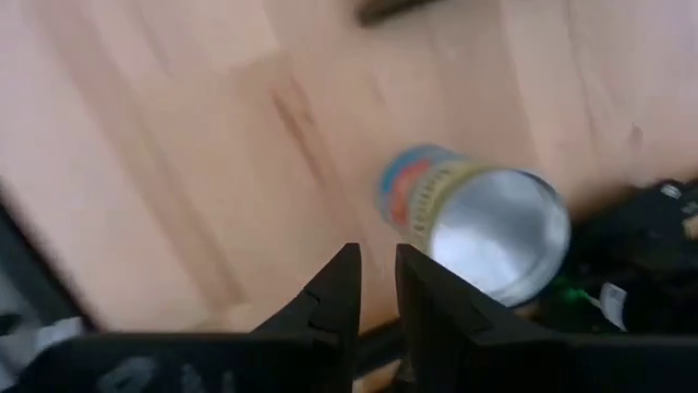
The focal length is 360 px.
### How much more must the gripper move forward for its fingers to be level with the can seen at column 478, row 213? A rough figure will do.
Along the gripper's pointing direction, the can seen at column 478, row 213 lies ahead of the fingertips by 2 inches.

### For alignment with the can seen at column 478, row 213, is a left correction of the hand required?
No.

